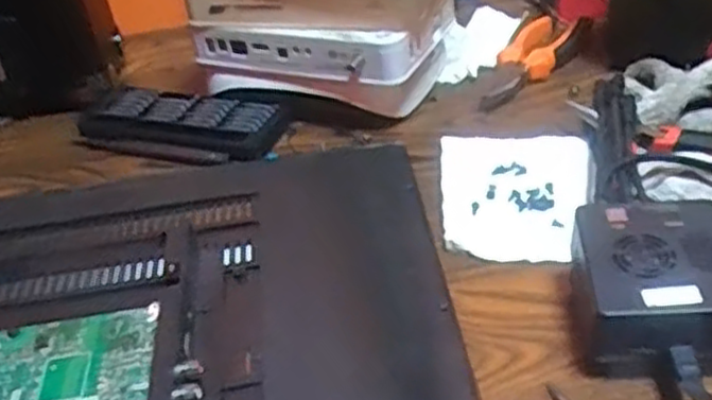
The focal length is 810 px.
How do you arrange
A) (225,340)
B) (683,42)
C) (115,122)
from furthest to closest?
1. (115,122)
2. (683,42)
3. (225,340)

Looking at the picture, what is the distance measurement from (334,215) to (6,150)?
0.321 metres

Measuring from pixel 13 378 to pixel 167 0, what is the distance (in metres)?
0.570

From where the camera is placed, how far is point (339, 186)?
0.489 meters

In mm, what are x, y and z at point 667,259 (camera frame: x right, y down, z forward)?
(149, 28, 384)

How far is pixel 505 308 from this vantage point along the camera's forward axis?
1.443 ft

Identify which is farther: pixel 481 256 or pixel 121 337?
pixel 481 256

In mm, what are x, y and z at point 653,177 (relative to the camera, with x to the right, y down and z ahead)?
(180, -13, 486)

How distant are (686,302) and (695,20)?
0.237 m

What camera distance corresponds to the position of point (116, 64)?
704 millimetres

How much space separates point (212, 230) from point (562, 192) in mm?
215

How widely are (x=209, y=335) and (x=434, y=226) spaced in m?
0.160

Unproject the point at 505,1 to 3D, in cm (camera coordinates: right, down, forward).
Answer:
(13.8, -18.3, 74.4)

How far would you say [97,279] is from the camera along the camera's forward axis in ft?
1.471

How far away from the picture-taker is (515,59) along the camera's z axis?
614 millimetres

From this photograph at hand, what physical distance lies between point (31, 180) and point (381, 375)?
0.369 meters

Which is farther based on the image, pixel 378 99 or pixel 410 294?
pixel 378 99

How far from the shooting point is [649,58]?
55.7 centimetres

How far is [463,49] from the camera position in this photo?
0.651 meters

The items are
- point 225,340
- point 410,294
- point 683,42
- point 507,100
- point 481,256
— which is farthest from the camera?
point 507,100

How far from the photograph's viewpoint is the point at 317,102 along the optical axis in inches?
23.55

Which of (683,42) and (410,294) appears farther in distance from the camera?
(683,42)

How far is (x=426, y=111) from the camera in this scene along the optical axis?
1.945 feet
